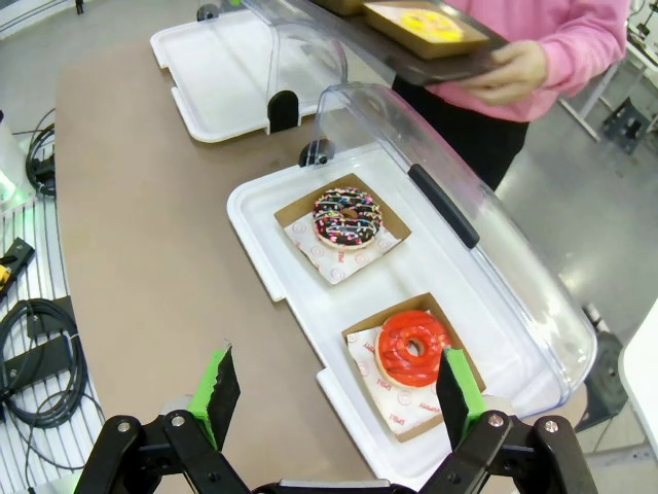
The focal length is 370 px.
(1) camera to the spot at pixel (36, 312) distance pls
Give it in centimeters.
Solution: 51.9
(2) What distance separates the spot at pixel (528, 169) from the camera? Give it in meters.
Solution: 2.060
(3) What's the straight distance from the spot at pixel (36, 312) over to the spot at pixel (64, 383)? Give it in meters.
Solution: 0.145
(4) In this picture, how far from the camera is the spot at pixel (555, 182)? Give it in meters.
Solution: 2.046
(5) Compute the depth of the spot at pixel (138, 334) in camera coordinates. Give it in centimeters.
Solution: 41.4
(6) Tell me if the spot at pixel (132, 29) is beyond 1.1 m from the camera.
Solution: Yes
